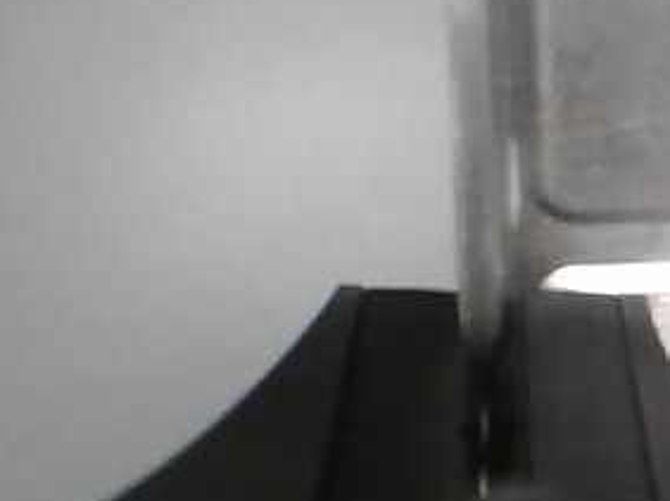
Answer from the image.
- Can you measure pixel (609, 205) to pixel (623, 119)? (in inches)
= 0.4
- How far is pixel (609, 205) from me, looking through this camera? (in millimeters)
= 135
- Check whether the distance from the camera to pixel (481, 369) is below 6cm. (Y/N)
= N
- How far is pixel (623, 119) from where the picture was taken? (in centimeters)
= 13.1
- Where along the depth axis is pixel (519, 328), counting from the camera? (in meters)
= 0.108
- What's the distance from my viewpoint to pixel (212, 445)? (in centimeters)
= 8.8
